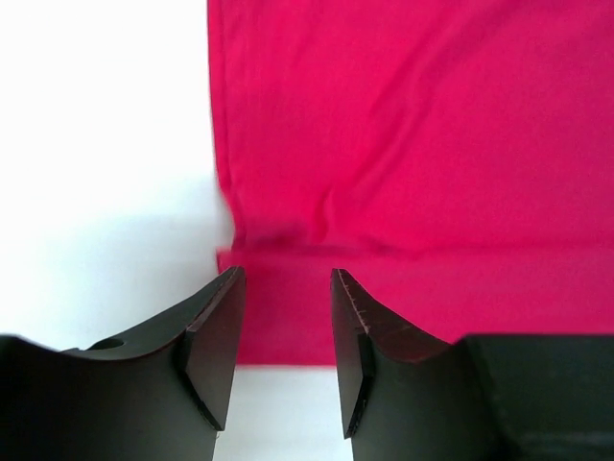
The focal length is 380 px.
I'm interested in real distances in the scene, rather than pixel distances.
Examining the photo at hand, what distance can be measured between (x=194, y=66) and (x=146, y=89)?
0.098 feet

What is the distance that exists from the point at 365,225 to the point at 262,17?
0.14 m

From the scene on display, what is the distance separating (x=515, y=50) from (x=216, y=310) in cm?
24.1

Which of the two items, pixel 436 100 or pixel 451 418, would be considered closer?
pixel 451 418

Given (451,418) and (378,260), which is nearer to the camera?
(451,418)

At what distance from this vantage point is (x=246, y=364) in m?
0.26

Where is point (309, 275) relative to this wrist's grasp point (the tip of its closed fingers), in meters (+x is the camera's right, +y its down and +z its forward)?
(0.012, 0.010, 0.097)

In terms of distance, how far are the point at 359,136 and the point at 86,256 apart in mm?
182

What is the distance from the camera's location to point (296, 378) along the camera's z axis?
265 mm

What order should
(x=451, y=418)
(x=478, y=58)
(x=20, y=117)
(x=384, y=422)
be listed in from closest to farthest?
(x=451, y=418)
(x=384, y=422)
(x=20, y=117)
(x=478, y=58)

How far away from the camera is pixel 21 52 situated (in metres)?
0.20

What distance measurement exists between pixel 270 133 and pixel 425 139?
97mm

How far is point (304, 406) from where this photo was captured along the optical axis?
27.1 cm

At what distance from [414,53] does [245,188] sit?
12.9 centimetres

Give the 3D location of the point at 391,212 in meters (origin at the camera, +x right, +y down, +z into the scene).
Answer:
(0.060, -0.014, 0.245)

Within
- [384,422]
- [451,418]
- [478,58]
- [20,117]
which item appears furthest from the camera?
[478,58]

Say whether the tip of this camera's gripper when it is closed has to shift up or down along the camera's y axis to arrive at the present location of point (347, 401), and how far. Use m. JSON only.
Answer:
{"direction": "down", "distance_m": 0.022}

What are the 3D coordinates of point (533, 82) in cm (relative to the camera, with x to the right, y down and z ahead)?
(14.7, -9.6, 23.4)

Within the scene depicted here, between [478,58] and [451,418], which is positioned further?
[478,58]

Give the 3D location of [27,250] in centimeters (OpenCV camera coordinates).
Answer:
(-16.3, 1.0, 22.3)

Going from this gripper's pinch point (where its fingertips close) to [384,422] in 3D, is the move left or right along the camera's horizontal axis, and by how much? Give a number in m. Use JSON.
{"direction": "right", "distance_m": 0.019}

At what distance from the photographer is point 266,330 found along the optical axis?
9.92 inches

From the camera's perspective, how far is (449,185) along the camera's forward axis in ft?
0.80

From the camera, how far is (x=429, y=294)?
10.31 inches

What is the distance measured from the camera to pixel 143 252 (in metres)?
0.23

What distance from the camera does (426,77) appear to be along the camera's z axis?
226 mm

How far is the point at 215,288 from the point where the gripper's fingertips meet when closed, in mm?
39
